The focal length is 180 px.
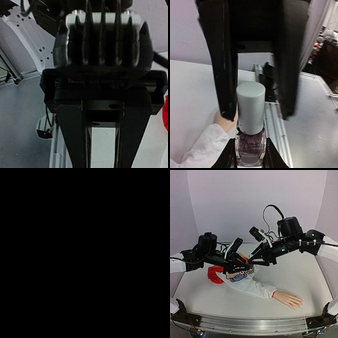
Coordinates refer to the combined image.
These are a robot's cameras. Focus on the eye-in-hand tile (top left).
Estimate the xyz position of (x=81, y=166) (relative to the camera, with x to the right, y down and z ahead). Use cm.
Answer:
(-0.2, 5.7, 11.7)

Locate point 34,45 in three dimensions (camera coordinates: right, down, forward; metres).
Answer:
(-0.128, -0.100, 0.453)

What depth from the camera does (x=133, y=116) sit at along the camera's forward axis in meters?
0.120

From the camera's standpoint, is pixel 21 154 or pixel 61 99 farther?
pixel 21 154

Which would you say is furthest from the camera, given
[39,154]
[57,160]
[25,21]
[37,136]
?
[37,136]

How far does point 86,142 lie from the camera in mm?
124

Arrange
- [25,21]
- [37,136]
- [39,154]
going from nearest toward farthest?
[25,21] → [39,154] → [37,136]

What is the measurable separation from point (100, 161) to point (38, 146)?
0.195 m

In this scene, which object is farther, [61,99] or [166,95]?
[166,95]

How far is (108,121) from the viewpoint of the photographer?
0.146 metres

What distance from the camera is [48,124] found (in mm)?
563

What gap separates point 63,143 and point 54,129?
64 mm

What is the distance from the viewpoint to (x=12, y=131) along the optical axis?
592mm

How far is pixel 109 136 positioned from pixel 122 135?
1.246 ft

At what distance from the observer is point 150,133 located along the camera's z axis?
447 millimetres

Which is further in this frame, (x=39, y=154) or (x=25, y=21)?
(x=39, y=154)

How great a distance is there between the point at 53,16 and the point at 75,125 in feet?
0.486

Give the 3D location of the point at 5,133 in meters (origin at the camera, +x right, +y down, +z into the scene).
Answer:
(-0.283, 0.171, 0.595)

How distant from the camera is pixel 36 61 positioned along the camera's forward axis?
483mm

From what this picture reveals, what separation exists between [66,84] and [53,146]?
41.2cm

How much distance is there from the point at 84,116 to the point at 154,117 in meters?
0.405

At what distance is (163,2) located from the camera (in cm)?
53.3

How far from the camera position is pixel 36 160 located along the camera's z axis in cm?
48.4
